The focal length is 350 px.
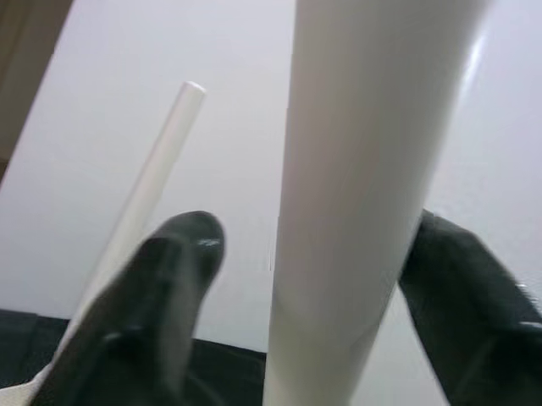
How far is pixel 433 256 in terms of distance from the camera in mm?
71

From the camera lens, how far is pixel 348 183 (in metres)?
0.062

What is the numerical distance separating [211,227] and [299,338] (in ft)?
0.113

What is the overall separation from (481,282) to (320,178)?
0.035m

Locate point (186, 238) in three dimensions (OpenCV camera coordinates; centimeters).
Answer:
(-2.0, 0.8, 7.8)

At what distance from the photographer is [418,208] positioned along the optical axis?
2.78 inches

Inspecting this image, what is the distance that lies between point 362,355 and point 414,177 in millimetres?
50

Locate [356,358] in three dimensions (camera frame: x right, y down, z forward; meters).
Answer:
(0.021, 0.039, 0.087)

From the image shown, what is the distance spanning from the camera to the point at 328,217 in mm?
66

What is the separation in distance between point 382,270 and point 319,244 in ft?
0.051

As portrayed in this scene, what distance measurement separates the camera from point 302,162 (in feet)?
0.214

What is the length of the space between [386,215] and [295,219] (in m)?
0.018

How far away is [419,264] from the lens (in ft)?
0.245

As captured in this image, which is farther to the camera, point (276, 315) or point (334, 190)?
point (276, 315)

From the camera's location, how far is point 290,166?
0.069 metres

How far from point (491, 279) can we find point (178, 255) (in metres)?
0.060

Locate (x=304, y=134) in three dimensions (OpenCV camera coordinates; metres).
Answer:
(0.006, -0.012, 0.063)

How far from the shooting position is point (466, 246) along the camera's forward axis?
6.9cm

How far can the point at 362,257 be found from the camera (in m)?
0.069

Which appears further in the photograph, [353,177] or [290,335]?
[290,335]
